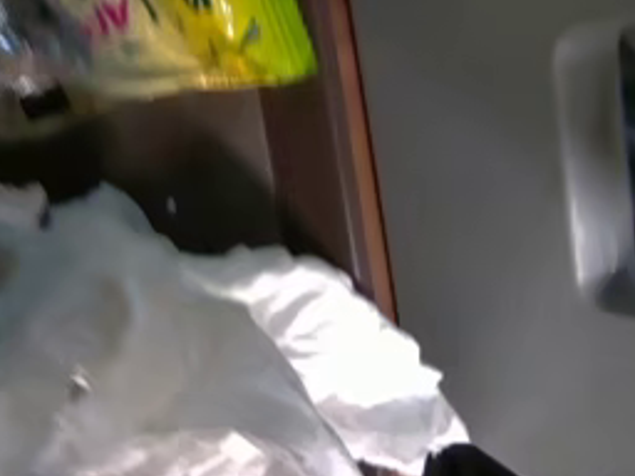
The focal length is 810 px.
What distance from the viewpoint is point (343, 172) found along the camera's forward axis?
0.205 meters

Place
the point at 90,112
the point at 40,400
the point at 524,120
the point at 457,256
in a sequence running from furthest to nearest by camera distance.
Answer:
the point at 457,256
the point at 524,120
the point at 90,112
the point at 40,400

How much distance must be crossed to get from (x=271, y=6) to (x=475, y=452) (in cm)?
12.4

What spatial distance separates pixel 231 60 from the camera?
0.180m

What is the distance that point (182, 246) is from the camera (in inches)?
7.52

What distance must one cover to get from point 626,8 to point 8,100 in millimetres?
124

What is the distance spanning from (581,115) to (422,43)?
4.3 cm

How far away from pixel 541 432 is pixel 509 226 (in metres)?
0.055

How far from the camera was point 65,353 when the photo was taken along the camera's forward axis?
0.388 ft

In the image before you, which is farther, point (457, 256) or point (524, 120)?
point (457, 256)

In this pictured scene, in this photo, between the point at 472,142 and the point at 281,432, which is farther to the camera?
the point at 472,142

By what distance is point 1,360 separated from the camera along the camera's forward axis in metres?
0.113

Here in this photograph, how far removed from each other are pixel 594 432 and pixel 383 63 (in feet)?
0.344

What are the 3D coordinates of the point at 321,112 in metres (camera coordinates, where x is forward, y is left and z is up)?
(0.200, 0.000, 0.031)

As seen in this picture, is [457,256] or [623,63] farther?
[457,256]

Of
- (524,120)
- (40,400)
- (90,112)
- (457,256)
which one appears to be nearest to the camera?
(40,400)

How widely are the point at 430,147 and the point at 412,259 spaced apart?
33 millimetres

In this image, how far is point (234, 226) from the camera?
0.200 metres

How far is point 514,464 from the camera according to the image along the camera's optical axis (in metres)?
0.228

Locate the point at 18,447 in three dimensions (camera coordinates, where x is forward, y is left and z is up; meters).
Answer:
(0.110, 0.043, -0.030)

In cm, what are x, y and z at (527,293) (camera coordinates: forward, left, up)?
(20.7, -5.0, -1.3)

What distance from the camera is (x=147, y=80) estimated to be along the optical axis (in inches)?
6.48

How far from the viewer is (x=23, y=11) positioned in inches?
5.74
